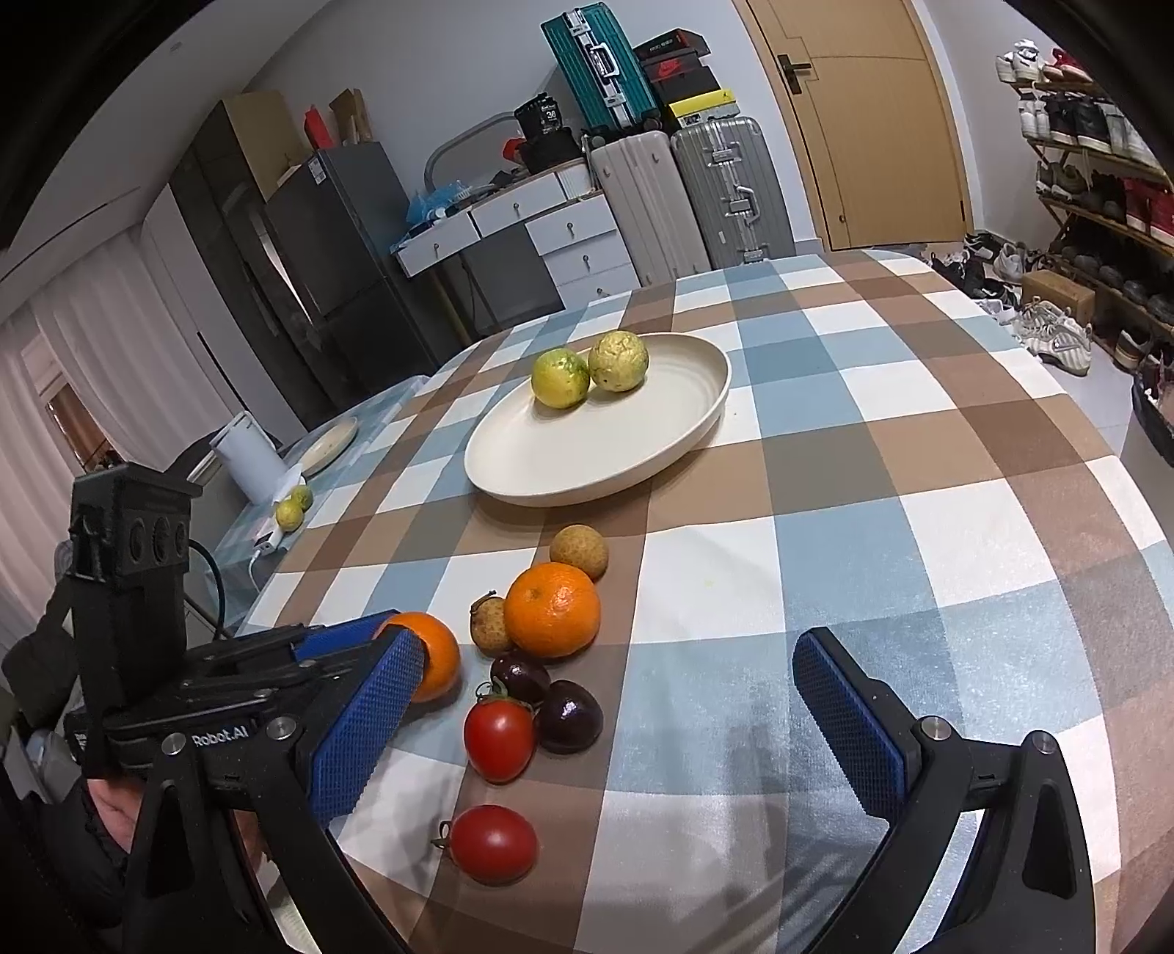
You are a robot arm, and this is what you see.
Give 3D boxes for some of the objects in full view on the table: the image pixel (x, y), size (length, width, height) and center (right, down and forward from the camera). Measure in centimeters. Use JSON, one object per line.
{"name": "red cherry tomato", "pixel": [493, 845], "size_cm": [5.6, 2.9, 2.8], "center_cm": [-4.5, 13.7, 12.1]}
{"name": "red cherry tomato", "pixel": [500, 734], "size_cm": [3.3, 2.2, 2.9], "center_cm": [-3.4, 10.5, 15.5]}
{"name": "dark purple grape", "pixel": [569, 719], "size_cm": [2.7, 2.0, 2.1], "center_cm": [-0.6, 9.5, 15.6]}

